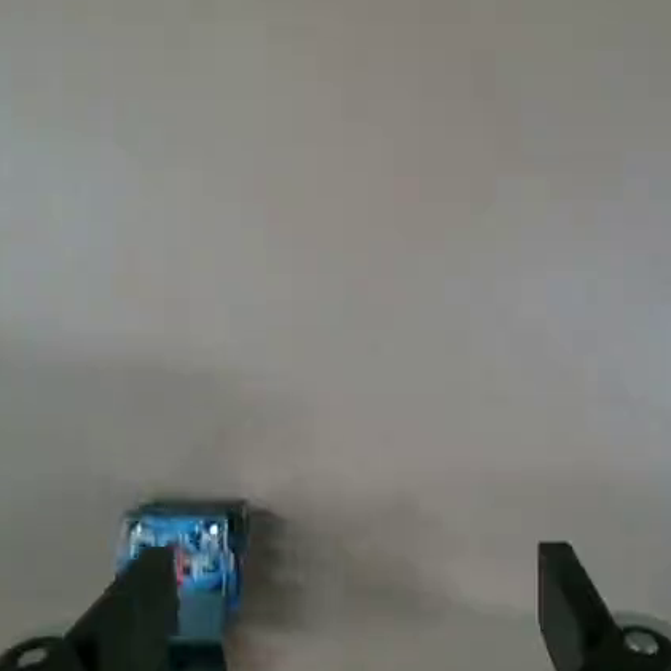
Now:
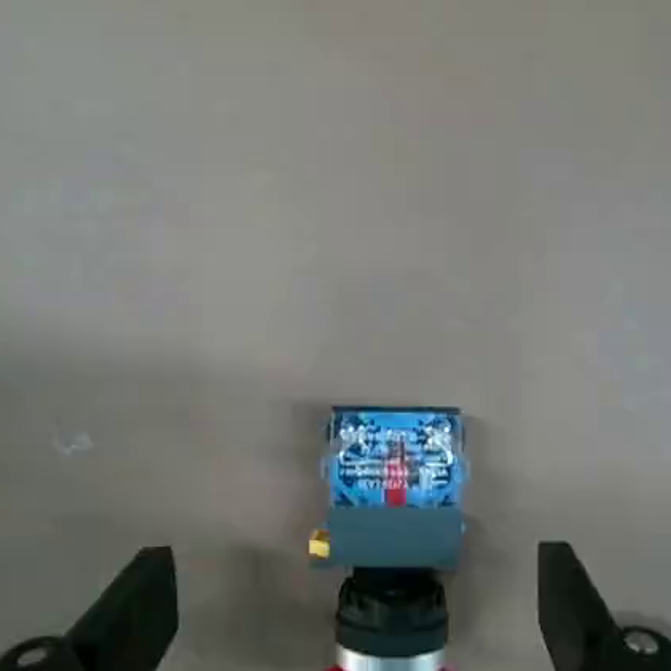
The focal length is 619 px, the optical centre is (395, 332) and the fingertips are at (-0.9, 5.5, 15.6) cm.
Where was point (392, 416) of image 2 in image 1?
[171, 520]
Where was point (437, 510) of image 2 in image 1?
[205, 597]
